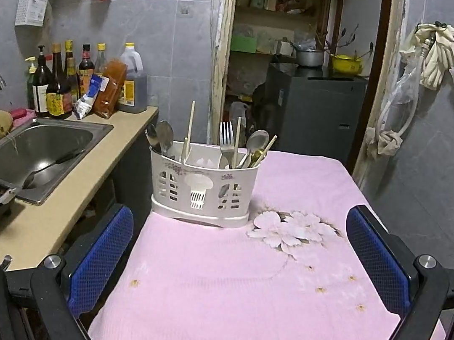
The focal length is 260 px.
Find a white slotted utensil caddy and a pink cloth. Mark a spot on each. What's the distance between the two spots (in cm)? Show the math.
White slotted utensil caddy: pixel (196, 191), depth ≈ 41.7 cm
Pink cloth: pixel (205, 305), depth ≈ 29.0 cm
Difference across the image ≈ 13.8 cm
Depth difference = 41.7 − 29.0 = 12.7 cm
Straight-line distance = √(difference across the image² + depth difference²) = √(13.8² + 12.7²) = 18.8 cm
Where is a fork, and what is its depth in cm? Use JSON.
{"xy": [226, 146], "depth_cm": 45.8}
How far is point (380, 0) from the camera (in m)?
1.22
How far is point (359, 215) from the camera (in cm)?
9.5
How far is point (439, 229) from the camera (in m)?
0.68
